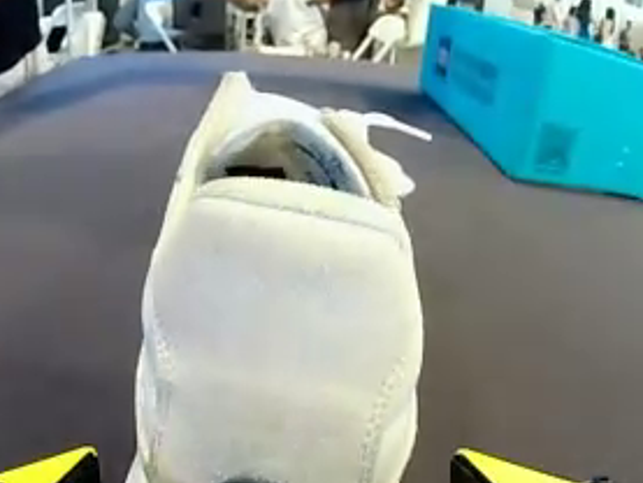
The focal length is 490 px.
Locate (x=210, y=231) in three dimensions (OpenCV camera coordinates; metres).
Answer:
(-0.017, -0.002, 0.074)

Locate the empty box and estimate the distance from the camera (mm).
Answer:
(572, 112), 402 mm

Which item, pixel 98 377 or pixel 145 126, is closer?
pixel 98 377

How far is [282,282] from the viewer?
0.075 metres

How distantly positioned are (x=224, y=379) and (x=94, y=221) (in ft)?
0.869

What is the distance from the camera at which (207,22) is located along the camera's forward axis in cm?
241.8

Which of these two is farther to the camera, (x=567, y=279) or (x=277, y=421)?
(x=567, y=279)

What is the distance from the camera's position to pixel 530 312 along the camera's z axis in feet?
0.862

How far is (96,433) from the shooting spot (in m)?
0.164

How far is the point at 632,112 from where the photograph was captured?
0.403 m

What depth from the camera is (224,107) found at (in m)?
0.159

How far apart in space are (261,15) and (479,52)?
2426mm

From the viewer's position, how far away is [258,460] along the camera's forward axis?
0.249 feet

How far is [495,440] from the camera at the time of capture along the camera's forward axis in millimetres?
183

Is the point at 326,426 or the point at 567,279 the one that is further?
the point at 567,279

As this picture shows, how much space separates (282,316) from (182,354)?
0.061ft

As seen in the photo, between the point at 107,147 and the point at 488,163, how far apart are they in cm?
36.9

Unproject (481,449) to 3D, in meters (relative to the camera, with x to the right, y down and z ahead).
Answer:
(0.066, 0.082, 0.178)
